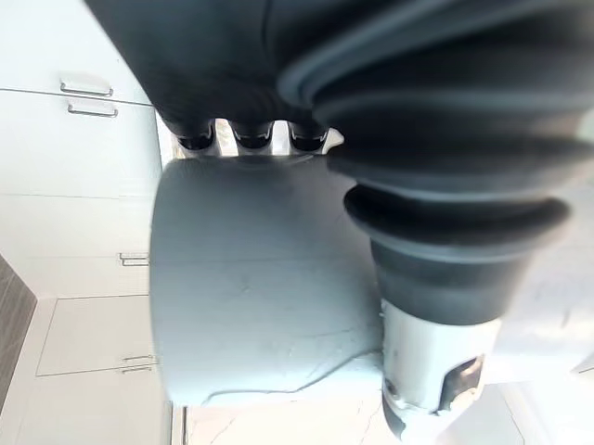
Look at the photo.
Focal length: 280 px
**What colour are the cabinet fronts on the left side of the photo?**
White

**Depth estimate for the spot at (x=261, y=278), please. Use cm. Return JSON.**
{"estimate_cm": 7.8}

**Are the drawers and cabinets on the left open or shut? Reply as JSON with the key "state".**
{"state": "shut"}

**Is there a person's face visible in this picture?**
No

